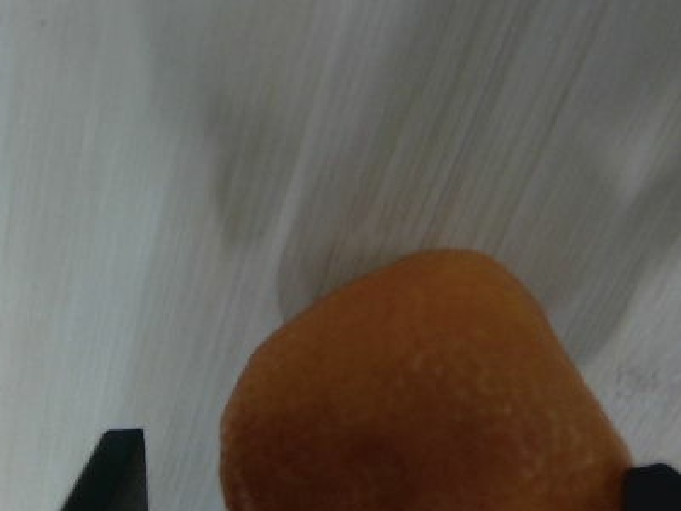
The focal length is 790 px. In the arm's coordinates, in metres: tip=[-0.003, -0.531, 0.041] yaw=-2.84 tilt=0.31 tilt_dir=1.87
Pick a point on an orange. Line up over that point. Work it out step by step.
Orange: at (424, 419)
Going straight down, the gripper lands at: (369, 348)
Gap right in the image ≈ 0.006 m
Gap up in the image ≈ 0.023 m (measured parallel to the ground, though from here the point appears below the landing spot)
Image right, in the arm's axes = (cos(yaw), sin(yaw)) = (cos(-2.84), sin(-2.84)) = (-0.955, -0.297)
Image up, in the arm's axes = (-sin(yaw), cos(yaw)) = (0.297, -0.955)
Move = gap right × image right + gap up × image up = 0.006 × (-0.955, -0.297) + 0.023 × (0.297, -0.955) = (0.001, -0.024) m
New position = tip + move = (-0.003, -0.531) + (0.001, -0.024) = (-0.002, -0.555) m
Length of the move = √(0.001² + (-0.024)²) = 0.024 m
Lined up already (within 0.02 m)? 0.024 ≥ 0.02, so no
